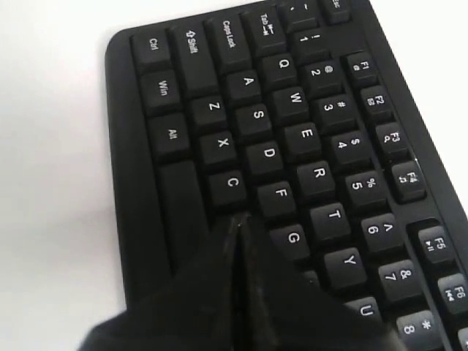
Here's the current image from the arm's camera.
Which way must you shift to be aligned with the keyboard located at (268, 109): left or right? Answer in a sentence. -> Relative to the gripper, the keyboard located at (268, 109) is on the right.
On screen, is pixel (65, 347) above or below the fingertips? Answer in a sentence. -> In the picture, pixel (65, 347) is below the fingertips.
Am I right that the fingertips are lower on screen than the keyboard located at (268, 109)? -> Yes.
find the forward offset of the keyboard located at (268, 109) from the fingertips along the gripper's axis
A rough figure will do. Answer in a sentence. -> Along the tool axis, the keyboard located at (268, 109) sits beyond the tool tip by 6 cm.
